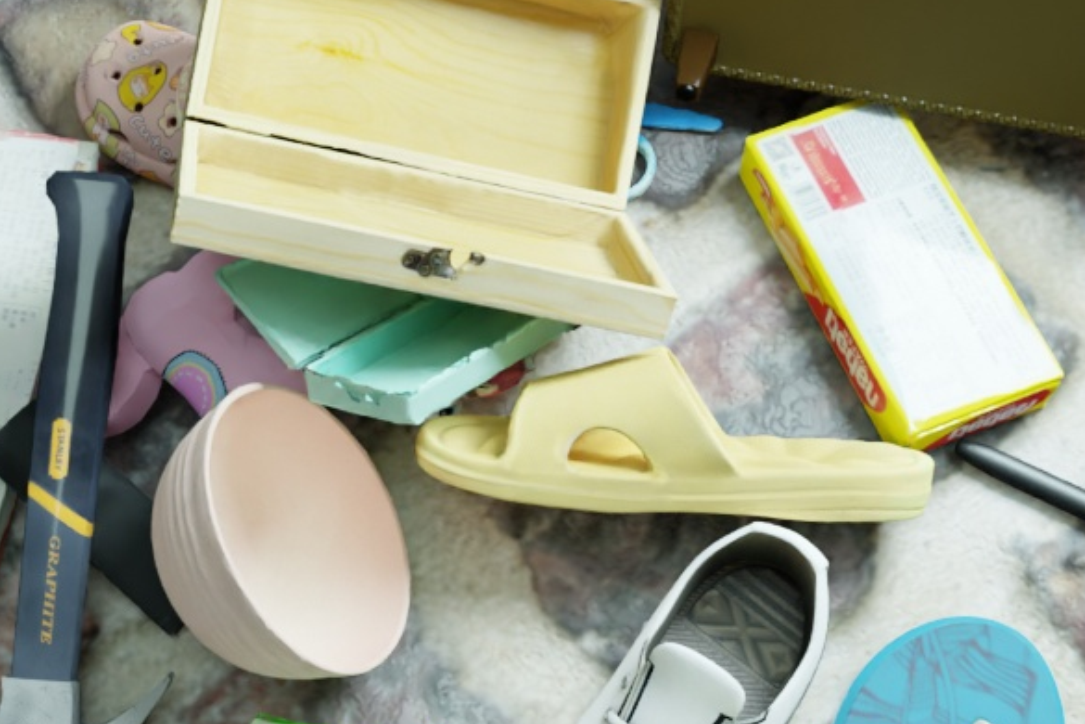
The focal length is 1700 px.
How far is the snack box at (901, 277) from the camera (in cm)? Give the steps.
Edges: (813, 113), (985, 428)
Actual size across the line of sight: about 19.8 cm
Apparent size = sqrt((985 - 813)^2 + (428 - 113)^2) = 359 px
Depth = focal length * actual size / apparent size = 1700 * 19.8 / 359 = 93.8 cm
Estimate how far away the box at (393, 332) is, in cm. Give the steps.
Edges: (217, 272), (559, 339)
Actual size across the line of sight: about 18.3 cm
Apparent size = sqrt((559 - 217)^2 + (339 - 272)^2) = 349 px
Depth = focal length * actual size / apparent size = 1700 * 18.3 / 349 = 89.1 cm
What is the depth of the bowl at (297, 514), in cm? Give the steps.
Edges: (280, 387), (280, 679)
Actual size across the line of sight: about 14.6 cm
Apparent size = 679 - 387 = 292 px
Depth = focal length * actual size / apparent size = 1700 * 14.6 / 292 = 85.0 cm
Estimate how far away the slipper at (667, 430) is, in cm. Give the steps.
Edges: (416, 433), (932, 456)
Actual size across the line of sight: about 26.4 cm
Apparent size = sqrt((932 - 416)^2 + (456 - 433)^2) = 517 px
Depth = focal length * actual size / apparent size = 1700 * 26.4 / 517 = 86.8 cm
